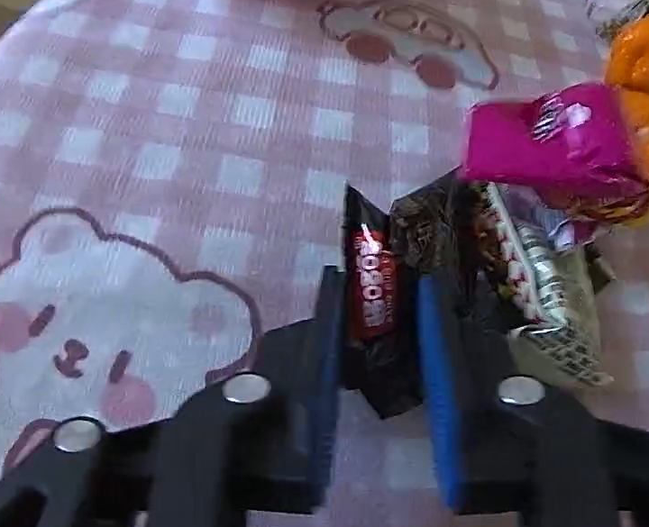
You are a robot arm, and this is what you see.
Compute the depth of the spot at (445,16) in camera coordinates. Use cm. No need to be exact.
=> Roughly 20 cm from the viewpoint.
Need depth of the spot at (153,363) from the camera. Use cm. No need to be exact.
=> Estimated at 12 cm.
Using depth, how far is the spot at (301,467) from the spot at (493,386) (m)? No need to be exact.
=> roughly 0.03 m
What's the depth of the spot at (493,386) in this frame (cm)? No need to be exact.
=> Roughly 9 cm from the viewpoint.
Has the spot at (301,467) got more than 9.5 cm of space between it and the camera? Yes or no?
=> No.
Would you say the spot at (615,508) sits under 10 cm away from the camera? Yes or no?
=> Yes.
